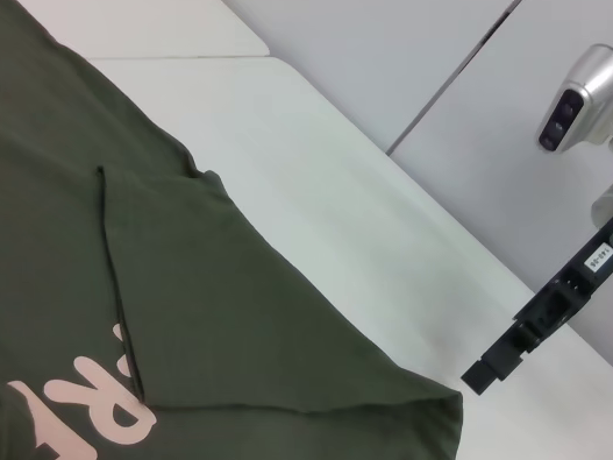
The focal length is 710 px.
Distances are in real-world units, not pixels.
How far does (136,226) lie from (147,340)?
0.09 m

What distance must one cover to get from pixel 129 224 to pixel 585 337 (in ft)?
1.84

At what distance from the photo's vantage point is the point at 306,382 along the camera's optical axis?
16.57 inches

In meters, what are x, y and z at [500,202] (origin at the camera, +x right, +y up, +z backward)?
(0.217, 0.031, -0.796)

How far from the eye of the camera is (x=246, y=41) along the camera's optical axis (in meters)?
0.82

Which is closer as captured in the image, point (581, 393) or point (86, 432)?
point (86, 432)

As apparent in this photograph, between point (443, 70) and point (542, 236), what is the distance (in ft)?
0.70

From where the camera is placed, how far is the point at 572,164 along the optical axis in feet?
2.48

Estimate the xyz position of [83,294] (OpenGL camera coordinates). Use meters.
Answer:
(-0.117, -0.034, -0.371)

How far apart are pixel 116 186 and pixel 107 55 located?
0.19m

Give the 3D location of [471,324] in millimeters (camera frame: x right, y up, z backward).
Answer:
(147, -84, -633)

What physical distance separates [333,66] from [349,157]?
145 millimetres

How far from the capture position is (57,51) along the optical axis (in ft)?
1.75

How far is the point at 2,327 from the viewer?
0.33 metres

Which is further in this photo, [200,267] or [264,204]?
[264,204]

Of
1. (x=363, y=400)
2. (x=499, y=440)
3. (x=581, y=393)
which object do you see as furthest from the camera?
(x=581, y=393)

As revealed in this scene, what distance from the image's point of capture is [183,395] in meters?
0.36

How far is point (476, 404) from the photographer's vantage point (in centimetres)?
53.5

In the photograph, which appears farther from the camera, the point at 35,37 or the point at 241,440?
the point at 35,37

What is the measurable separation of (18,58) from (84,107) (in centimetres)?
5.5

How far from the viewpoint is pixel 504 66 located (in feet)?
2.49

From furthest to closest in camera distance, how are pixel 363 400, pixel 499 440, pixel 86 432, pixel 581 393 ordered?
pixel 581 393, pixel 499 440, pixel 363 400, pixel 86 432

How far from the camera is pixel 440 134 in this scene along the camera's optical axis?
80.5 cm
